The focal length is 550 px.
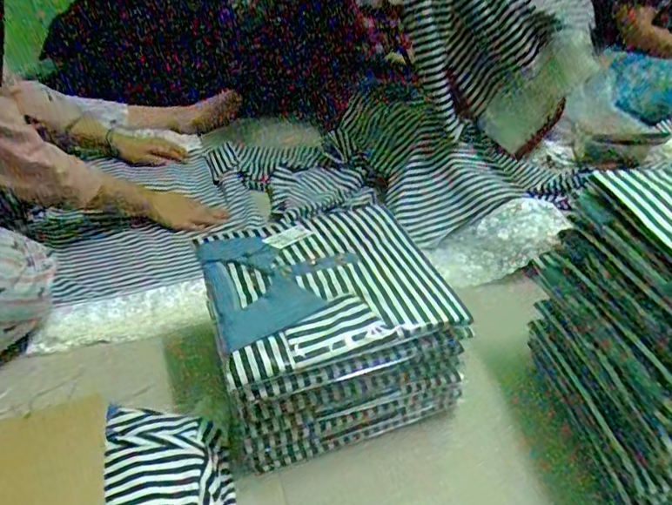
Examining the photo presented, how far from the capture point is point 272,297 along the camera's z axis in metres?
0.641

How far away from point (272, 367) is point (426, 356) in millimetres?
194

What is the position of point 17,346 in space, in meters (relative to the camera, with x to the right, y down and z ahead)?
(-0.449, 0.133, 0.773)

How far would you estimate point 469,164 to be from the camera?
1117mm

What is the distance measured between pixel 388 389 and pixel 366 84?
0.828m

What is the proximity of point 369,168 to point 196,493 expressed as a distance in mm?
768

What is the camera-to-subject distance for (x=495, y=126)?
1080mm

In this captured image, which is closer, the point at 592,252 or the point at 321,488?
the point at 592,252

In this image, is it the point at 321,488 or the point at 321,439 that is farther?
the point at 321,488

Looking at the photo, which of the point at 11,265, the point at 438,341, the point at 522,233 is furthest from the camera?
the point at 522,233

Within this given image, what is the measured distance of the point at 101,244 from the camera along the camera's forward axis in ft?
3.305

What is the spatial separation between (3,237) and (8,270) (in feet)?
0.252

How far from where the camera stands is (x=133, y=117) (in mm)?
1267

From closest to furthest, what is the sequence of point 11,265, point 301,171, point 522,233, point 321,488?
1. point 11,265
2. point 321,488
3. point 522,233
4. point 301,171

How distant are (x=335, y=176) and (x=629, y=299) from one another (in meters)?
0.695

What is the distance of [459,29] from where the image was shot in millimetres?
992

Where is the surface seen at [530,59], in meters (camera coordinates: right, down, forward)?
(0.360, -0.357, 1.015)

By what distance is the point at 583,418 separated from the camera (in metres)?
0.708

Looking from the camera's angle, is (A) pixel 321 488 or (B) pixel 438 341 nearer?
(B) pixel 438 341

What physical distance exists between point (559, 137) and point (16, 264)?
1.229m

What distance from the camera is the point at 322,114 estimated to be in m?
1.344

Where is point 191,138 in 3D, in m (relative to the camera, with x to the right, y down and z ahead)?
(-0.364, -0.286, 1.378)

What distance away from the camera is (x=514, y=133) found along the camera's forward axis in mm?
1096
